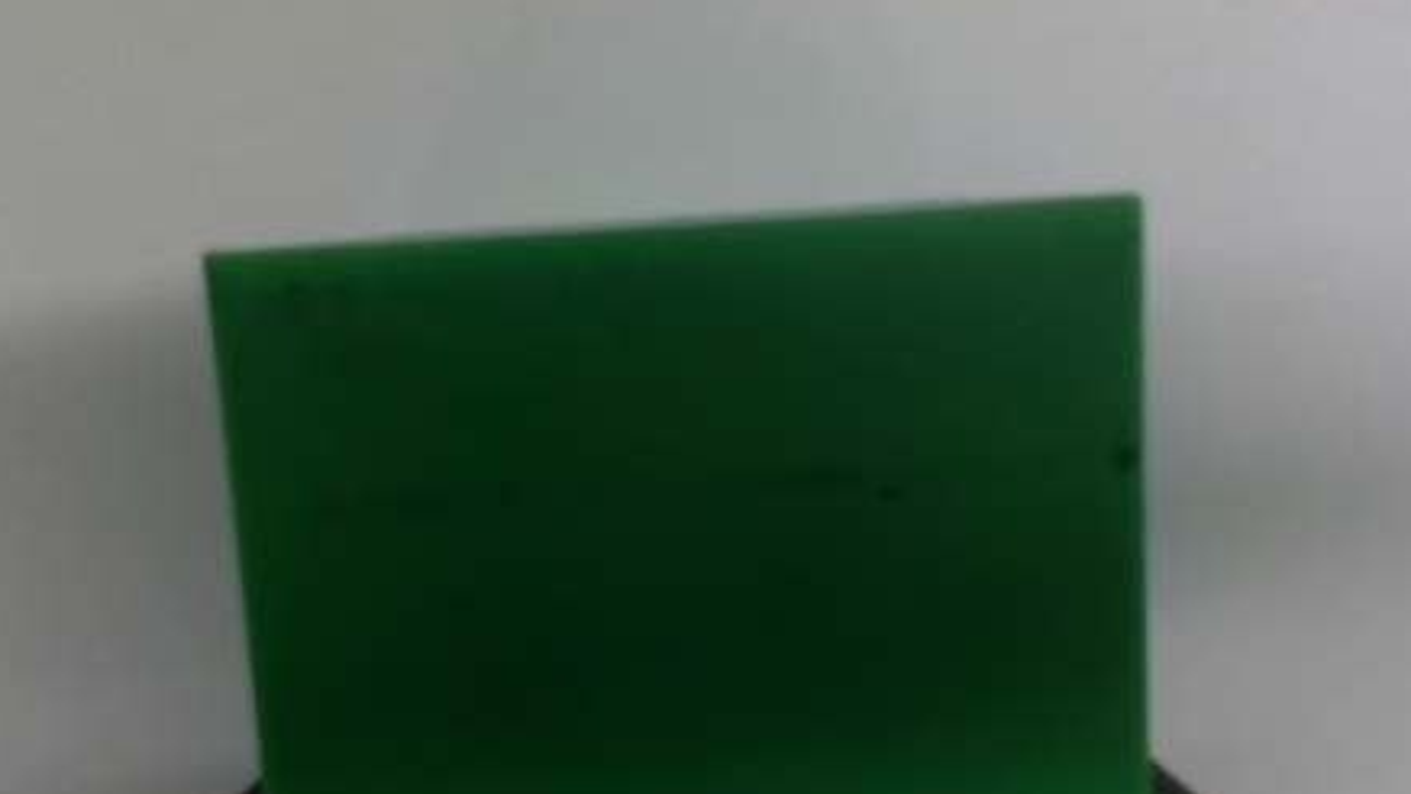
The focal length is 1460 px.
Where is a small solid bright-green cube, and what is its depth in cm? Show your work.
Location: (689, 479)
Opposite edges: (251, 628), (1142, 607)
Apparent span = √((1142 - 251)² + (628 - 607)²) = 891 px
Physical span ≈ 5.2 cm
Distance = focal length × physical span / apparent span = 1460 × 5.2 / 891 = 8.5 cm
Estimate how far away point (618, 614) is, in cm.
8.6
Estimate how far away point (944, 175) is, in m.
0.128
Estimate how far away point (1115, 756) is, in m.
0.087
